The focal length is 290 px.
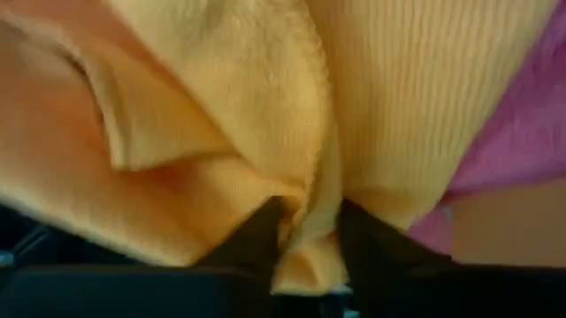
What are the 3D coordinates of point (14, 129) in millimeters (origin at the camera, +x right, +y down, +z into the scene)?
(-95, -11, 100)

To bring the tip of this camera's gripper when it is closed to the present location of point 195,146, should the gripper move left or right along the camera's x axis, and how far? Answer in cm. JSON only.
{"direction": "left", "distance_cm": 4.3}

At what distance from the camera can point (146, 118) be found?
101 millimetres

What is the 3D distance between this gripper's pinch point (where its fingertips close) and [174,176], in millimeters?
57

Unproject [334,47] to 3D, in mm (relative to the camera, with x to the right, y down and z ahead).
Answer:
(15, -34, 85)

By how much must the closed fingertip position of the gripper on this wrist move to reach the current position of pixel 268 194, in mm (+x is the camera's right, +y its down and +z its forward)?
(-16, -6, 1)

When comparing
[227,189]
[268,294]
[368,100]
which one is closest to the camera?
[268,294]

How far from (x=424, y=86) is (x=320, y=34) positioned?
1.34 inches

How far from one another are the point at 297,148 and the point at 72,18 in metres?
0.091

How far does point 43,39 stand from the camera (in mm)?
99

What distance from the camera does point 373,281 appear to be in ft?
0.230

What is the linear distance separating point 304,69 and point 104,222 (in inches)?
3.51

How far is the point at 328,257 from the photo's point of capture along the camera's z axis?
4.44 inches

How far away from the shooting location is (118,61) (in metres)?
0.098

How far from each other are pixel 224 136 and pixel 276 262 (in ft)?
0.165

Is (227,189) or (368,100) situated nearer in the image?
(368,100)

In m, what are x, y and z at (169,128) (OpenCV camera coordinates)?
(-0.042, -0.012, 0.103)

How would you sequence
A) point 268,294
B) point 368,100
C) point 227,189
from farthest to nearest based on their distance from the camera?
point 227,189, point 368,100, point 268,294

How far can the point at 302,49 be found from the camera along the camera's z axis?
3.31 inches

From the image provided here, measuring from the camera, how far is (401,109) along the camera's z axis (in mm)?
89

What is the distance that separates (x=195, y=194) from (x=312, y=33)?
76 mm

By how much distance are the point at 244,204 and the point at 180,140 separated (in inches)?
1.35

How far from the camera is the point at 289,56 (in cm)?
8.6

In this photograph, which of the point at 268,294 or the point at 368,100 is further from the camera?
the point at 368,100

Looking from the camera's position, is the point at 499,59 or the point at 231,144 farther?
the point at 231,144

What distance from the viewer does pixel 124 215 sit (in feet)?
0.349
